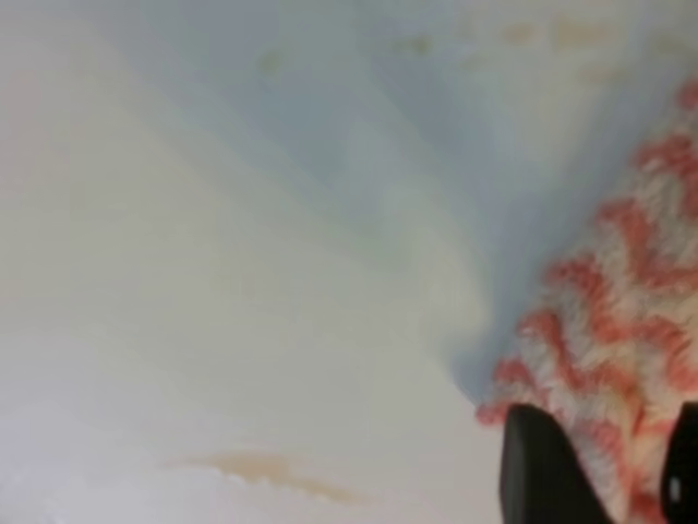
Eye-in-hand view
The distance from the camera to point (376, 408) is 7.4 in.
Judging by eye, point (349, 414) is 7.5 in from the camera.
The actual distance between point (289, 288) and point (376, 408) is close to 1.7 in.
Point (32, 83) appears at a camera distance of 7.4 in.
The depth at point (232, 200) is 7.2 in.
